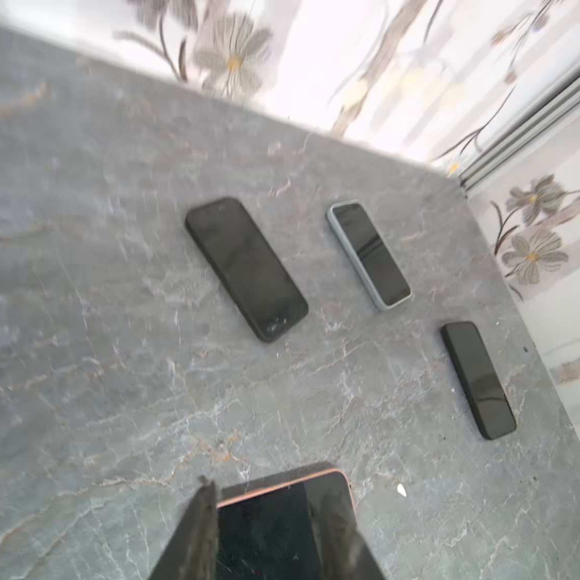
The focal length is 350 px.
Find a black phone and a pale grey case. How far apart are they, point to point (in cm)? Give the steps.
Black phone: pixel (246, 268), depth ≈ 35.7 cm
Pale grey case: pixel (368, 254), depth ≈ 46.5 cm
Gap in the image plane ≈ 15.9 cm
Depth gap = 46.5 - 35.7 = 10.8 cm
Straight-line distance = sqrt(gap in the image plane^2 + depth gap^2) = sqrt(15.9^2 + 10.8^2) = 19.2 cm
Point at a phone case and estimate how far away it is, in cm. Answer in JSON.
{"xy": [345, 482], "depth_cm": 32.3}
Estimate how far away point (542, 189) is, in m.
0.688
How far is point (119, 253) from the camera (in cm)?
30.7
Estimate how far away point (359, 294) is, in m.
0.441
